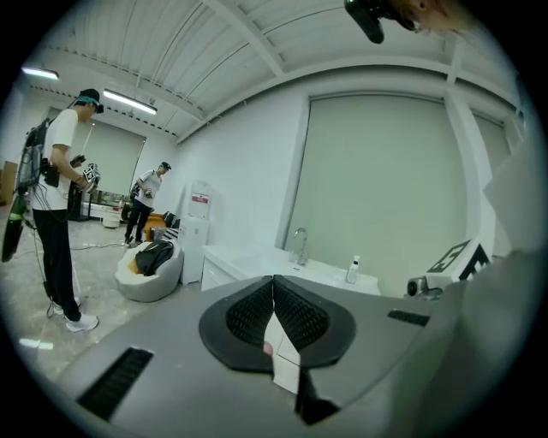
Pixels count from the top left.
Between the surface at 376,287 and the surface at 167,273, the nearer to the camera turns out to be the surface at 376,287.
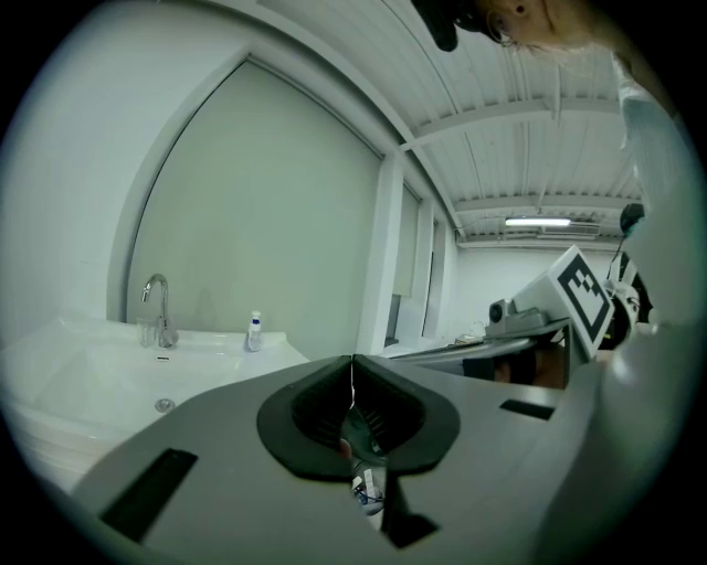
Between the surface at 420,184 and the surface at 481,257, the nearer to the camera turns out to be the surface at 420,184.
